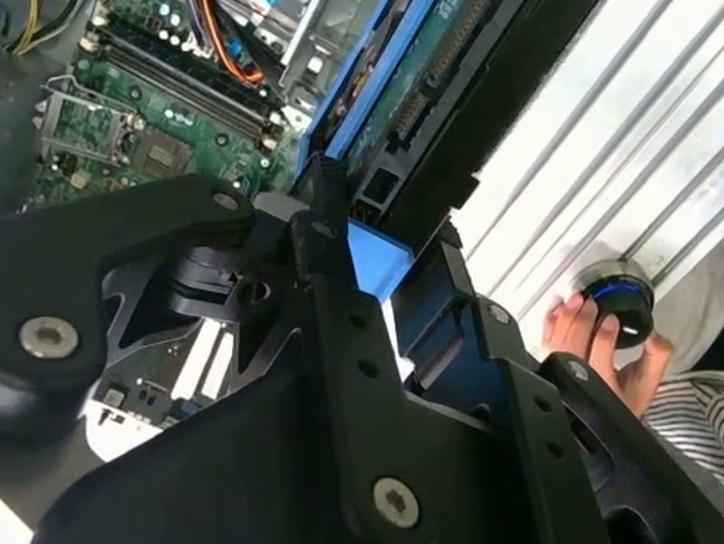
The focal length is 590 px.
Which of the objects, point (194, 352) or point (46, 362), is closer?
point (46, 362)

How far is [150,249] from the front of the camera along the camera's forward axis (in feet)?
0.292

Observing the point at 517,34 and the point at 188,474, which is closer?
the point at 188,474

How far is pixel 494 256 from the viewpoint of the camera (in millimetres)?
529

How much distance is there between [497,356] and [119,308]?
66 mm

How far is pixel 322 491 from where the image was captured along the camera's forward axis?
66mm

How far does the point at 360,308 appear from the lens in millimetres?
94

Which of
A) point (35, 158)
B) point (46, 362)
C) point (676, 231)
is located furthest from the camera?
point (676, 231)

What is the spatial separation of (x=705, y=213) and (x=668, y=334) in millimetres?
345

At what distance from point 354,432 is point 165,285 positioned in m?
0.050

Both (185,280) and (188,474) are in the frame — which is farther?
(185,280)

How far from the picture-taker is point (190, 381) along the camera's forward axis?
47.3 cm

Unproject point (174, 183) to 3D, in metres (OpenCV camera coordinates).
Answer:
(-0.035, -0.016, 0.105)

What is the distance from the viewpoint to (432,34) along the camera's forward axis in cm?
12.8

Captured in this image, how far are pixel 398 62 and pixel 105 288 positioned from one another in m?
0.092

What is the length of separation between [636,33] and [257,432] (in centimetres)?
45.7

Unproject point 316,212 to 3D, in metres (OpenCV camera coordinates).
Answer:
(-0.010, -0.013, 0.126)

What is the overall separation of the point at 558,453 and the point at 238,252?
2.56 inches

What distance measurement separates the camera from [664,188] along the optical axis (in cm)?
48.7

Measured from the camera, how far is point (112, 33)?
404 millimetres

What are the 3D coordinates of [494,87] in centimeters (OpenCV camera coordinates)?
(2.7, -3.8, 12.0)

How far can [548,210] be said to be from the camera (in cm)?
50.3

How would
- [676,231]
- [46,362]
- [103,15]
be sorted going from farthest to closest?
[676,231]
[103,15]
[46,362]
